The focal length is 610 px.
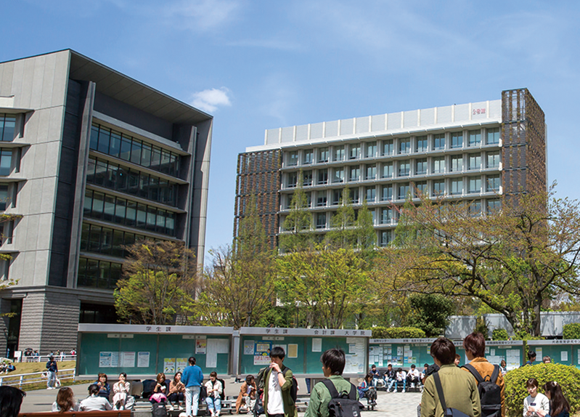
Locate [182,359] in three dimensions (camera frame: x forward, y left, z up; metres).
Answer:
(19.16, 3.35, -4.70)

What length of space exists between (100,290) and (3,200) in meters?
9.67

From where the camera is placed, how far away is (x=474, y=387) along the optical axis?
5648mm

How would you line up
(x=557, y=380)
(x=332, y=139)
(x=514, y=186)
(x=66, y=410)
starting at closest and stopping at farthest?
(x=66, y=410), (x=557, y=380), (x=514, y=186), (x=332, y=139)

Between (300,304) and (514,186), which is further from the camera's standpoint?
(514,186)

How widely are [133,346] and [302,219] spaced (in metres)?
51.8

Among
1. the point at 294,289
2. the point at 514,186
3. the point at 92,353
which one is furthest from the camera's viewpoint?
the point at 514,186

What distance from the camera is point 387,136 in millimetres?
74938

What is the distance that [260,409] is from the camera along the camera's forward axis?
1275cm

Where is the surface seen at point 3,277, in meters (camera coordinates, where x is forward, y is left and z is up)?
(44.34, 20.71, -5.01)

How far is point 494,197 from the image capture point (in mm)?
68500

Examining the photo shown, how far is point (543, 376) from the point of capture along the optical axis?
1334 centimetres

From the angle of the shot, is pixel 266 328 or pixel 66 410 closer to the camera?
pixel 66 410

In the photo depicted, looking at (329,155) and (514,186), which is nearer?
(514,186)

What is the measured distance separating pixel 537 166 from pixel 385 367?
47.4 meters

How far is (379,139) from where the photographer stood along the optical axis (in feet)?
250

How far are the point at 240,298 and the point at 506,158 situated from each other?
125ft

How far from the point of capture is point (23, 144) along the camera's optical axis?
4497 cm

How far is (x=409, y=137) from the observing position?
74750mm

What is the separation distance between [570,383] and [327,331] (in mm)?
8866

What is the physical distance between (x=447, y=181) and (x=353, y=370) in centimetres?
5354

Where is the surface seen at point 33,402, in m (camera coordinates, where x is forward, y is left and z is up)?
(20.03, 8.36, -6.34)

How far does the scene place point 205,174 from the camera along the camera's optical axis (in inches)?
2274
